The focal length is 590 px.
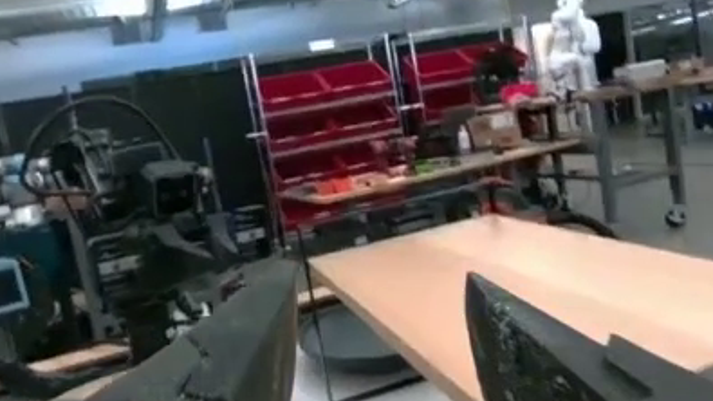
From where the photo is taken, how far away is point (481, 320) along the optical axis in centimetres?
9.7

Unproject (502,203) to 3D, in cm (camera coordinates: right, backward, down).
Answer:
(76.8, -317.1, 1.2)

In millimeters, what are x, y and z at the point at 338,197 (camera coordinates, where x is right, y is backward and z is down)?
(-103, -3081, -16)

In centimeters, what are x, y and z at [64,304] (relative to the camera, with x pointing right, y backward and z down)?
(-133.8, -258.2, 47.4)

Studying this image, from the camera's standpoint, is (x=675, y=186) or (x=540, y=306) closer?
(x=540, y=306)

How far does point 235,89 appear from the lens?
3798 millimetres

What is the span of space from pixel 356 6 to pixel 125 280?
183.03 inches

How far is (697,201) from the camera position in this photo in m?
3.94

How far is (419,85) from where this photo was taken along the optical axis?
13.304 ft

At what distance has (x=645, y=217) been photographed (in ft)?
12.28

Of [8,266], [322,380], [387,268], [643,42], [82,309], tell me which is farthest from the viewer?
[643,42]

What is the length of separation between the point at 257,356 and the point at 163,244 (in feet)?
1.56

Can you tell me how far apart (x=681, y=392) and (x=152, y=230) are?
0.52 m

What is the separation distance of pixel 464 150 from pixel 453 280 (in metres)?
3.33

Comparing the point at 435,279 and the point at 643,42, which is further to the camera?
the point at 643,42

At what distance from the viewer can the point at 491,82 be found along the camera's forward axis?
4196 mm

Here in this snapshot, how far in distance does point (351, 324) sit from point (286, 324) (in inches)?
25.65

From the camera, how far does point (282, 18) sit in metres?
4.75

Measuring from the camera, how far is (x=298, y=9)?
4750 mm

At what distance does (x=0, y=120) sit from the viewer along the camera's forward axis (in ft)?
12.65

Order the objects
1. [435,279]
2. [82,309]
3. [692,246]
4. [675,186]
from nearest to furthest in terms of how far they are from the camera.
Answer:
[435,279], [82,309], [692,246], [675,186]

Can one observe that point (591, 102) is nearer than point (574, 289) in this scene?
No

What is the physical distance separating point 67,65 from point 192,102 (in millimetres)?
1331
